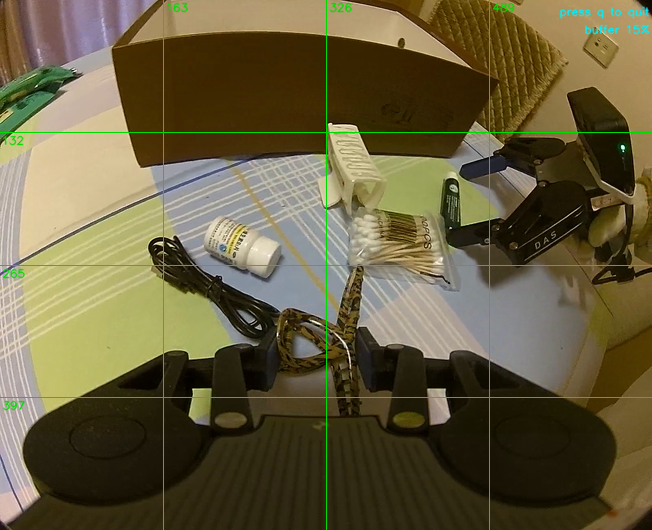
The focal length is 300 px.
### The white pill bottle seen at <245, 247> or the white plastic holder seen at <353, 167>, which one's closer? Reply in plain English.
That's the white pill bottle.

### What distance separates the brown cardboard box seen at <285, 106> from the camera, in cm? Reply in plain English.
22 centimeters.

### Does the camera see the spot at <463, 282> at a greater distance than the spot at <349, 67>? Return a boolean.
true

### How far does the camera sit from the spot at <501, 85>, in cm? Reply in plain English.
I'd estimate 62 centimeters.

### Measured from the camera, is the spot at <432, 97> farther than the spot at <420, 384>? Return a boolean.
true

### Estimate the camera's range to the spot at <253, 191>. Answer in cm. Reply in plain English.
Around 24 centimeters.

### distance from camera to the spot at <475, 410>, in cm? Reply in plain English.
6 centimeters from the camera.

